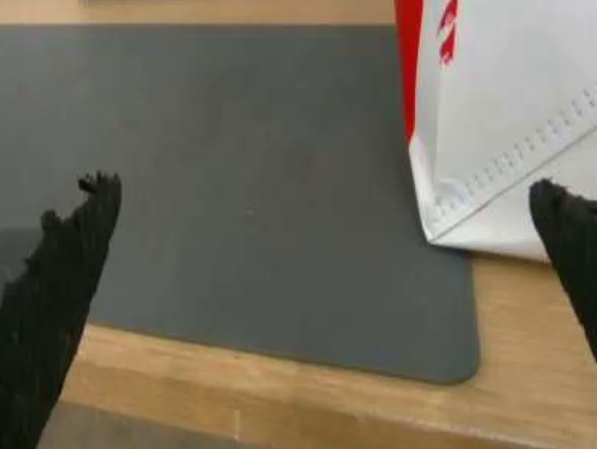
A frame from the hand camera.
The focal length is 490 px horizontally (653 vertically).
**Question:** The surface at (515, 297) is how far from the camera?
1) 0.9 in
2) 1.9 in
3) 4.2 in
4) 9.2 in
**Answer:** 4

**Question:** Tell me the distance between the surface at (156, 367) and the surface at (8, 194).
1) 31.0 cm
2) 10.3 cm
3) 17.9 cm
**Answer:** 3

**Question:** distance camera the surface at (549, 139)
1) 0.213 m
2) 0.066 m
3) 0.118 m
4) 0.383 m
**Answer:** 1

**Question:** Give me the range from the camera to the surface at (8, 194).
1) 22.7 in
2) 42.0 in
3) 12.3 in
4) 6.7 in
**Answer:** 3

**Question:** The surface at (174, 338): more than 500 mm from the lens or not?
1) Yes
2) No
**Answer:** 2

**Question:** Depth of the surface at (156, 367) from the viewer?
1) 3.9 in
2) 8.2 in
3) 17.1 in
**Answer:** 2

